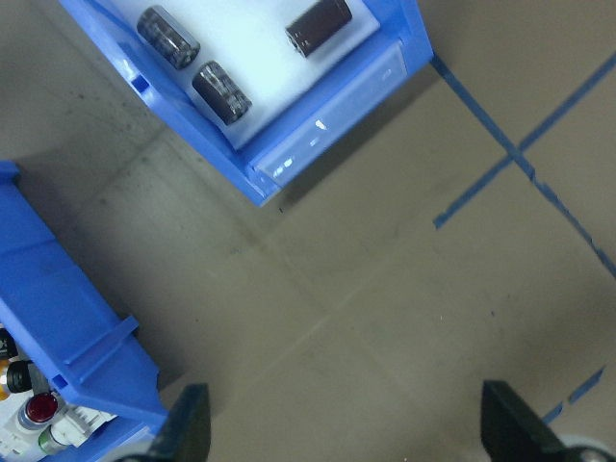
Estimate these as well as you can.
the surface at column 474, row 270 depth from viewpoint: 0.45 m
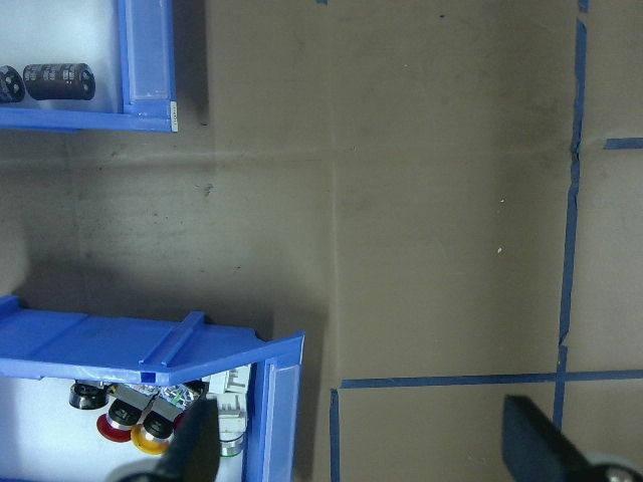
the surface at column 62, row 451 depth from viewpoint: 0.49 m
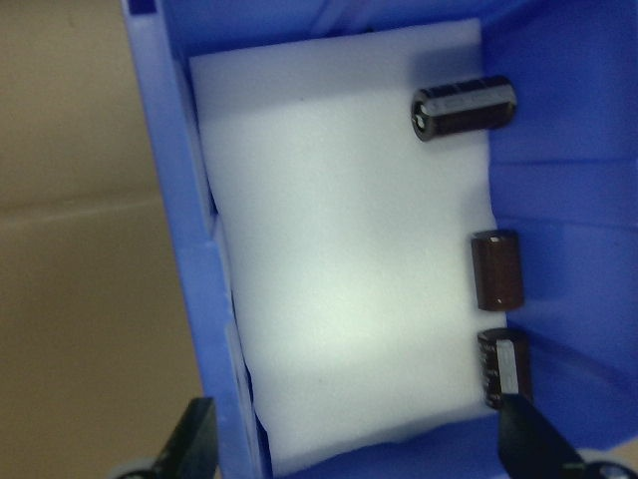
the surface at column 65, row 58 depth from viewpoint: 0.27 m
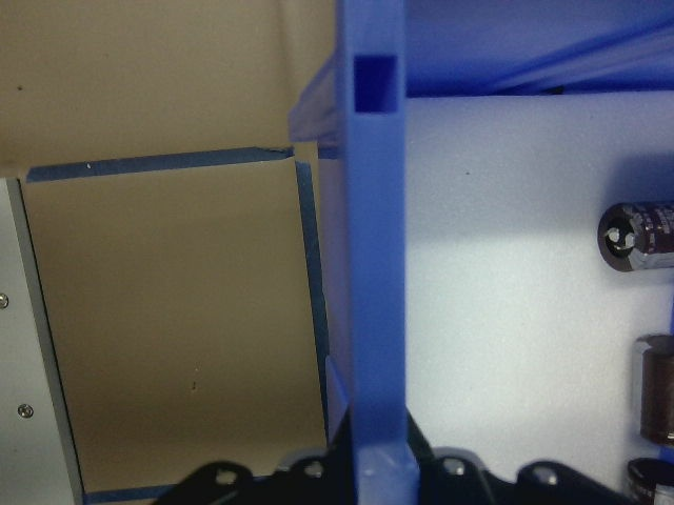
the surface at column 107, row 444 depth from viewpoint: 0.36 m
